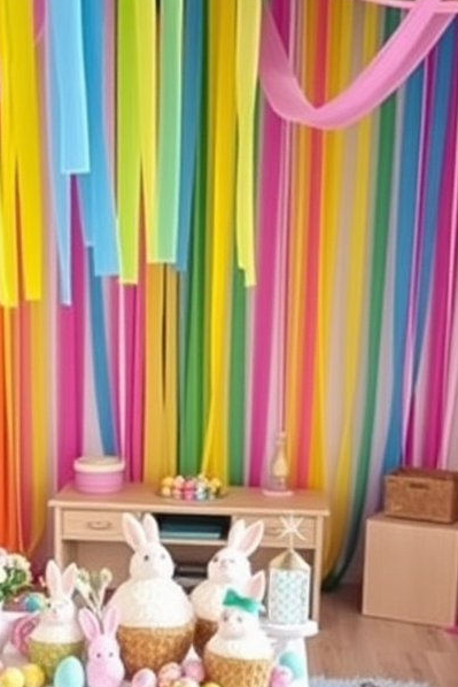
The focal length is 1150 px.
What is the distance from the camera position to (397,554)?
15.9ft

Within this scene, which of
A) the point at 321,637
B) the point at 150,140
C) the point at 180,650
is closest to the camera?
the point at 150,140

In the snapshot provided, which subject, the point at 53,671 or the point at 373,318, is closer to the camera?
the point at 53,671

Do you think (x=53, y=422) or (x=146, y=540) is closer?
(x=146, y=540)

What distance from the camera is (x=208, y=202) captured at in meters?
5.08

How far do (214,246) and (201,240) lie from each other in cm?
7

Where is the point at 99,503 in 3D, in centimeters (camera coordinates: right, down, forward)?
(-55, 68, 483)

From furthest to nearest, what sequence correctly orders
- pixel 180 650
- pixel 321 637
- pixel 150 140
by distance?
1. pixel 321 637
2. pixel 180 650
3. pixel 150 140

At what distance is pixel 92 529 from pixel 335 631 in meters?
1.12

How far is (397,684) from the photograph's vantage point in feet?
13.5

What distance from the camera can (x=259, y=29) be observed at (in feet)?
9.61

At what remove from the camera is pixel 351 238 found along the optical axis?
5.22 meters

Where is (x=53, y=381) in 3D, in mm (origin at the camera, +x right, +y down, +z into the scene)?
(-810, 179, 5314)

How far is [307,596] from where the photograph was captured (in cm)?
330

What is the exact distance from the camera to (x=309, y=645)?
457 centimetres

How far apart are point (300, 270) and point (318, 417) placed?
0.66m

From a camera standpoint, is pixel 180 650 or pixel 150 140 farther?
pixel 180 650

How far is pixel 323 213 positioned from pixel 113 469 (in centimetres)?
143

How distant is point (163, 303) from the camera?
17.0 ft

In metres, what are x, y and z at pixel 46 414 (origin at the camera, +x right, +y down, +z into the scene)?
(-0.84, 0.33, 5.31)

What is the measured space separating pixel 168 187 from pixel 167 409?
9.65ft

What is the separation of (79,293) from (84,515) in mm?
1018

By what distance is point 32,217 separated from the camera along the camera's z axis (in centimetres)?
229
